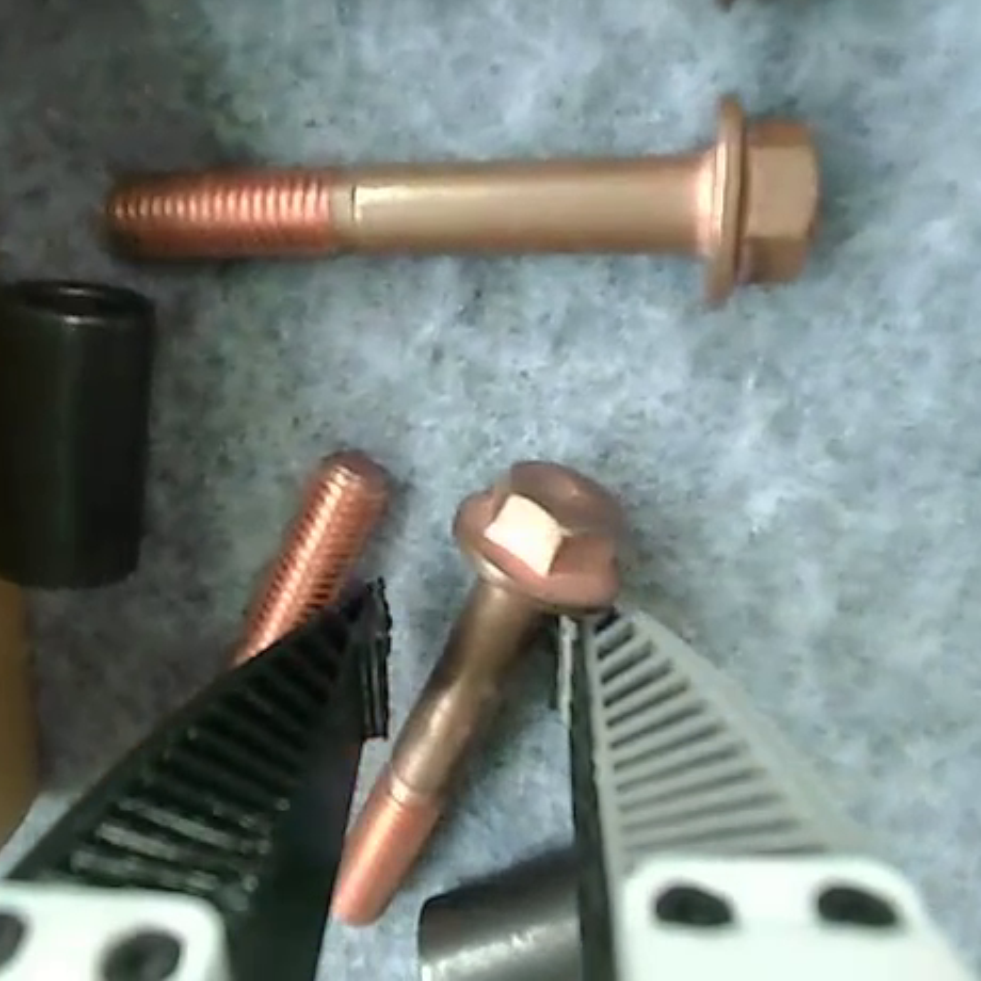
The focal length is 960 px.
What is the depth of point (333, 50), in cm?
10.6
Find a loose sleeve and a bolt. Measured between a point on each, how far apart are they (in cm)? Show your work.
Loose sleeve: at (71, 433), depth: about 11.1 cm
Bolt: at (487, 664), depth: about 12.0 cm
Gap in the image plane: about 5.6 cm
Depth gap = 12.0 - 11.1 = 0.9 cm
Distance = sqrt(gap in the image plane^2 + depth gap^2) = sqrt(5.6^2 + 0.9^2) = 5.7 cm
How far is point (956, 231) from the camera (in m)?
0.103
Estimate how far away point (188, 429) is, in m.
0.124
